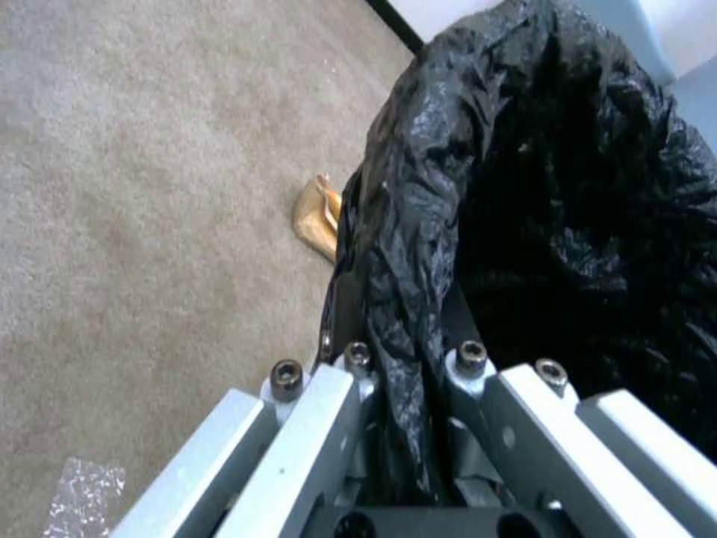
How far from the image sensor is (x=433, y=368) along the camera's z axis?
0.308 feet

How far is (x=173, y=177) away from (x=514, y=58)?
1.527ft

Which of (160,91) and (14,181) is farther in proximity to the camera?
(160,91)

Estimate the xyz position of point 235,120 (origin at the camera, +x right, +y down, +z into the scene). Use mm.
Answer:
(-207, -181, 607)

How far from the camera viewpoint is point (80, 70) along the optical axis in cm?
45.5

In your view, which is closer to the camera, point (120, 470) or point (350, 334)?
point (350, 334)

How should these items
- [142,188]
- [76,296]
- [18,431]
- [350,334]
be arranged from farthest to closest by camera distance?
[142,188] → [76,296] → [18,431] → [350,334]

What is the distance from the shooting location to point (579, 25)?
0.149 meters

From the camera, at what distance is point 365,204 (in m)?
0.118

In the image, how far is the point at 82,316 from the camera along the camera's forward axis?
1.181 ft

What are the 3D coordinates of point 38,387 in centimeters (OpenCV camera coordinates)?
(-28.4, 8.1, 31.8)

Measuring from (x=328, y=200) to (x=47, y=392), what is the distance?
0.394m

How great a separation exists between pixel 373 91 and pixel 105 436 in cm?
87.9

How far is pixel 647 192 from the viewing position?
7.24 inches

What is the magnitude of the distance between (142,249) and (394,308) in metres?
0.418

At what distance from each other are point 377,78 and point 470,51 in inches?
39.62

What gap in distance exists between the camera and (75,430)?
323mm

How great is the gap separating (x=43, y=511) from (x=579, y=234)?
1.375ft

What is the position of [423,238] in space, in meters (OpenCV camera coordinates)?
(0.018, -0.006, 0.104)

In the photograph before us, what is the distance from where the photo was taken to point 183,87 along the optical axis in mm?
559

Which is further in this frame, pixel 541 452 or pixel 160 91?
pixel 160 91

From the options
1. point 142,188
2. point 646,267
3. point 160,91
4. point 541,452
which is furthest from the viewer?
point 160,91

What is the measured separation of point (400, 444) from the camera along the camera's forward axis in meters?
0.087
